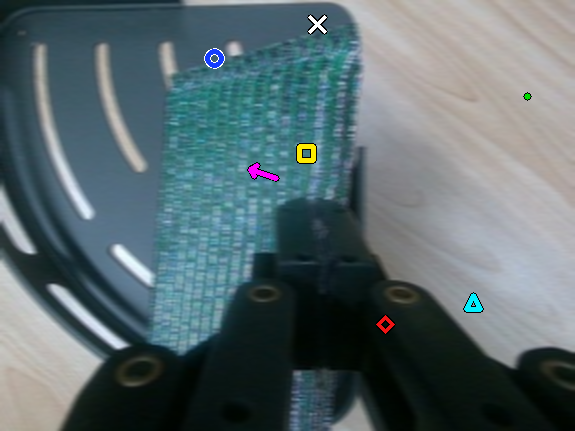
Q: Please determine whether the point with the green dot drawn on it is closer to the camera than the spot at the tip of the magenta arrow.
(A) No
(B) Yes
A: A
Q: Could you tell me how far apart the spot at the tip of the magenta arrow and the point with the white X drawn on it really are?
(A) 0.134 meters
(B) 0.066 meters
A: A
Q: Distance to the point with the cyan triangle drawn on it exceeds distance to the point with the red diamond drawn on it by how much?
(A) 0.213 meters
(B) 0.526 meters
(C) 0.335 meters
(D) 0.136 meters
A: D
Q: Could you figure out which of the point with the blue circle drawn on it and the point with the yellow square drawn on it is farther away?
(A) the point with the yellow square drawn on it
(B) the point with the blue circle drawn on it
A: B
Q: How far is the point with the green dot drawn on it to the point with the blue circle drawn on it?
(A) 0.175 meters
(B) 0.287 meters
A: A
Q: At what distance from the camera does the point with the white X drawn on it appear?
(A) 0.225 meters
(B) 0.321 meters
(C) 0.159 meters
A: A
